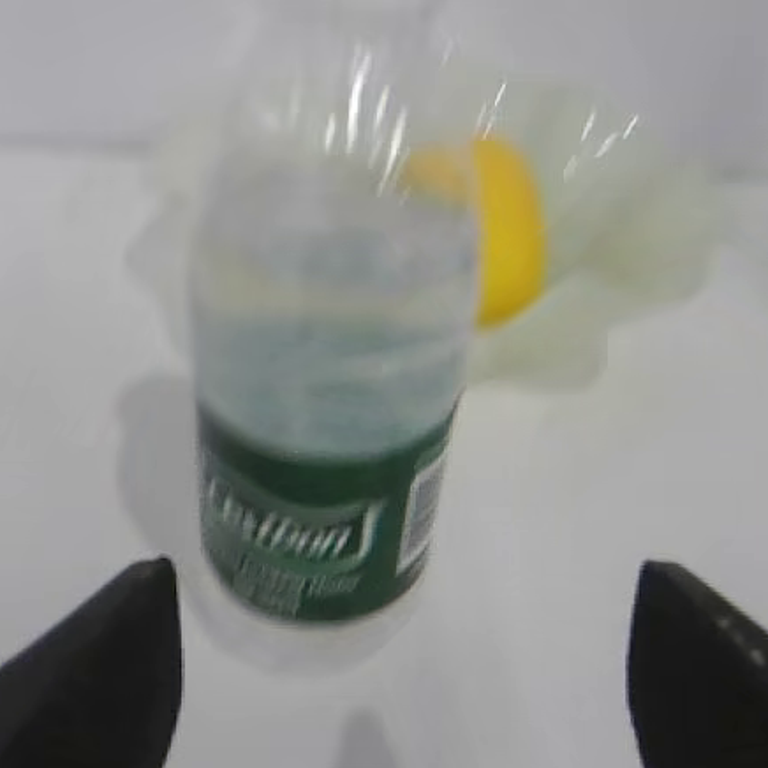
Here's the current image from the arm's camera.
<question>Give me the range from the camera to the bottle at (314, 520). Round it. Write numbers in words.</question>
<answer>eighteen centimetres</answer>
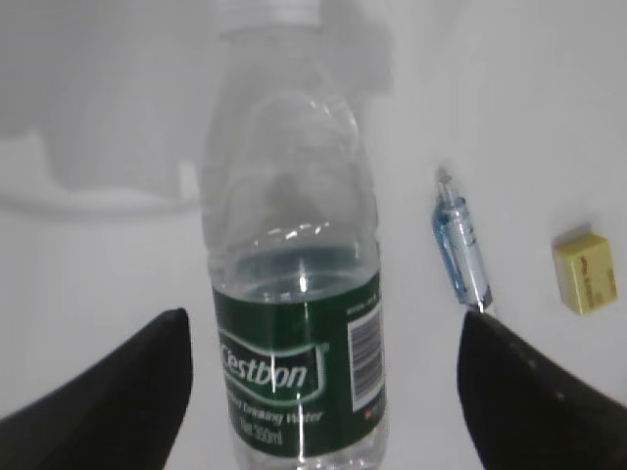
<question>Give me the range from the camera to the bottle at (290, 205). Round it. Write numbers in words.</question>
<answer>nineteen centimetres</answer>
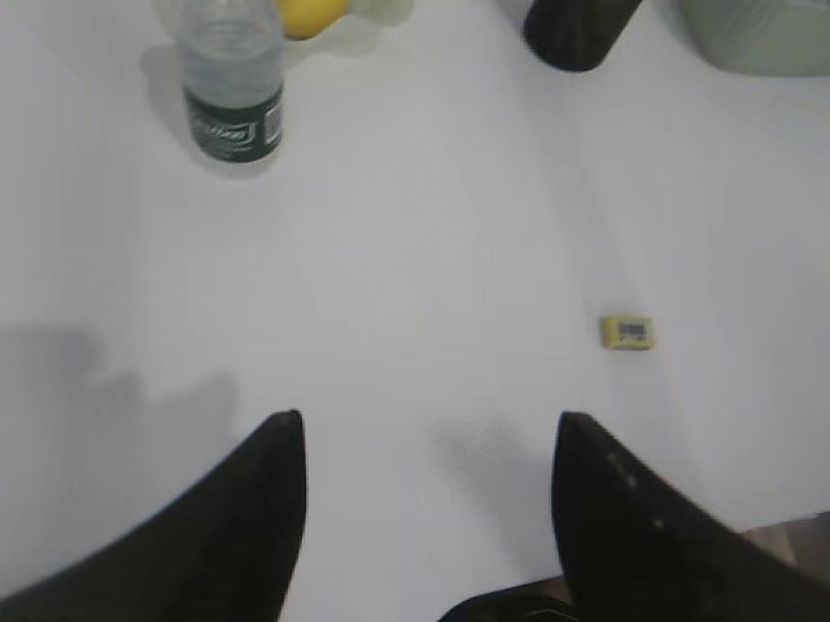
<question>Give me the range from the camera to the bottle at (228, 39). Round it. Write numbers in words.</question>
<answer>thirty-three centimetres</answer>
